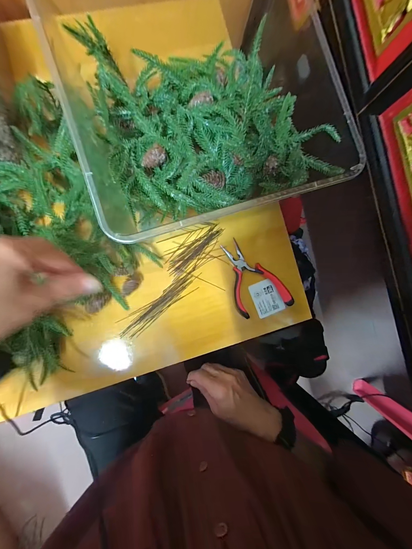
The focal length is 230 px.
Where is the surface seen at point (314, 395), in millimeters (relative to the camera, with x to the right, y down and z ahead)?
(455, 504, 941)

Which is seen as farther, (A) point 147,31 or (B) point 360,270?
(B) point 360,270

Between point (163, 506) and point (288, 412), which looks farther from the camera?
point (288, 412)

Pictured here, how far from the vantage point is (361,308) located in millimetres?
782

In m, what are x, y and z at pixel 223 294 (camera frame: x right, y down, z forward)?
(0.029, 0.033, 0.380)

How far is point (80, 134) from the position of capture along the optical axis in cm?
29.7

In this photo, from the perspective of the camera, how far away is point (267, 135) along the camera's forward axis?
295 mm

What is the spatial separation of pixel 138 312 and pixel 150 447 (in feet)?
0.62

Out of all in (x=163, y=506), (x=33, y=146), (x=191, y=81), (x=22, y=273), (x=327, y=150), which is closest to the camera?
(x=22, y=273)

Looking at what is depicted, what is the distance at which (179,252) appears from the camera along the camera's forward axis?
1.225 ft

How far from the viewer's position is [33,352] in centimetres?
30.9

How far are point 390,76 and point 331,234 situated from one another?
713mm

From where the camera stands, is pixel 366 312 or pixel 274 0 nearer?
pixel 274 0

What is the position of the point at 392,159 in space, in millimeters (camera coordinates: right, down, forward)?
(194, -120, 235)

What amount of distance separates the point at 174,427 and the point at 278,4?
66.0cm

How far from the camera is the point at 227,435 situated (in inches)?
11.99

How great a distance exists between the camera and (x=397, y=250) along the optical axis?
0.25 metres

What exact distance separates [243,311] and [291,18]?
44.3 cm

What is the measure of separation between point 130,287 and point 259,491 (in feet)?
0.94

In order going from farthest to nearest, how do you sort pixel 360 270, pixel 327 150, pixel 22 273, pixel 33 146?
1. pixel 360 270
2. pixel 327 150
3. pixel 33 146
4. pixel 22 273

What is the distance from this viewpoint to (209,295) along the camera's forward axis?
378mm

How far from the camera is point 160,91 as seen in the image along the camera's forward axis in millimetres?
290

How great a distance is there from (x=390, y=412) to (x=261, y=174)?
95.1 centimetres
